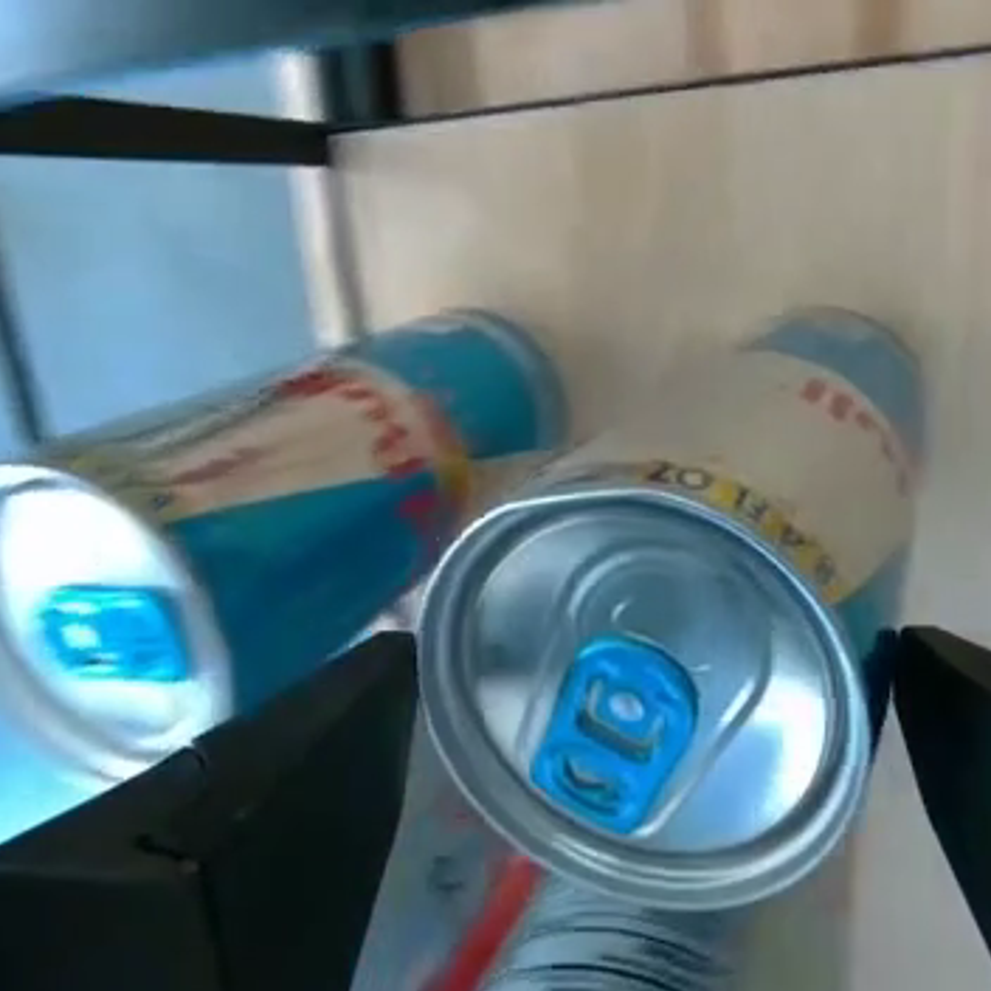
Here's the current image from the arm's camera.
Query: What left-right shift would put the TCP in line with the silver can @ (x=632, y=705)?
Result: 0.4 centimetres left.
